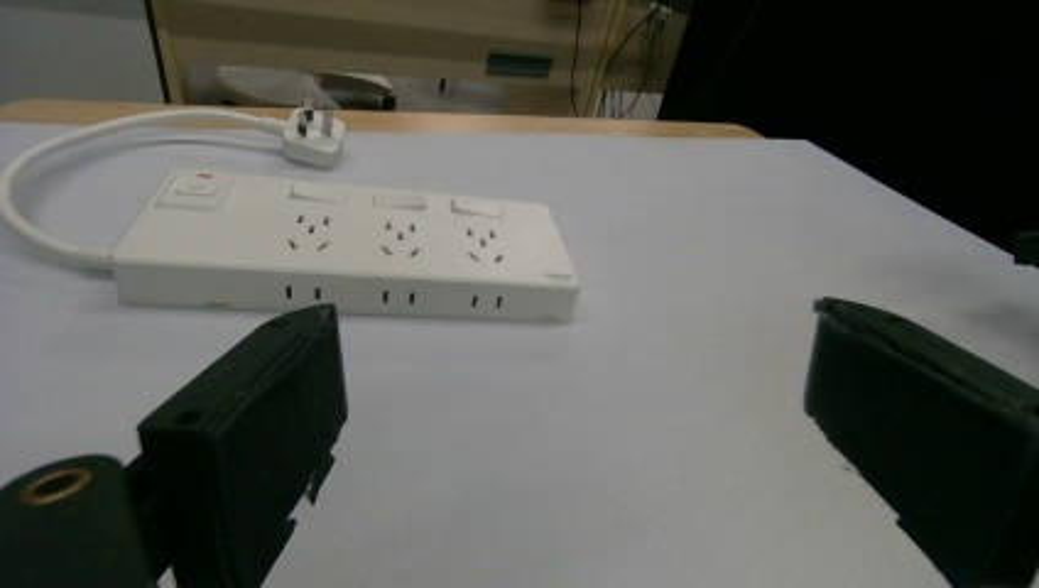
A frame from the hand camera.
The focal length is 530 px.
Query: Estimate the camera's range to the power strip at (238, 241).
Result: 24.9 cm
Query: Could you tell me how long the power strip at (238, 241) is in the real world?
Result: 21.1 cm
